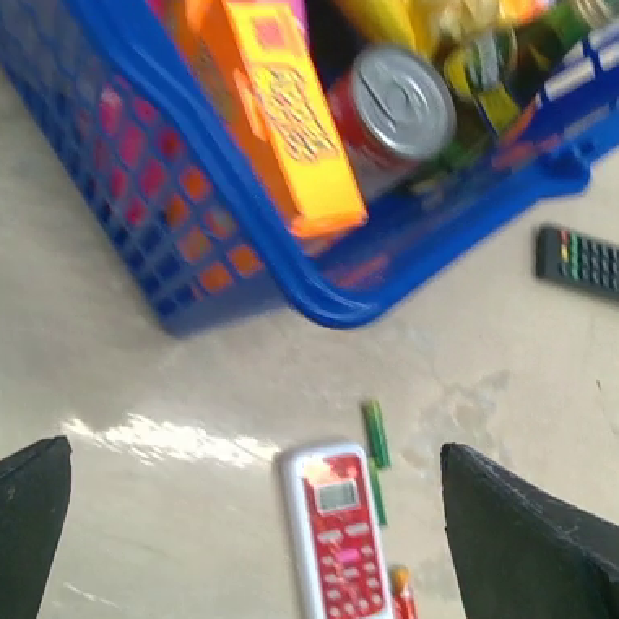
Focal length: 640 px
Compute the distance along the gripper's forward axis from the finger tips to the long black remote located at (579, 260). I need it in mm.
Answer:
309
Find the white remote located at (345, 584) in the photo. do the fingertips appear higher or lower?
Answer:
higher
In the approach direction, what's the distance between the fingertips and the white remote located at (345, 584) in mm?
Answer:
61
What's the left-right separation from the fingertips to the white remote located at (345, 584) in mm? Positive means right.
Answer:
42
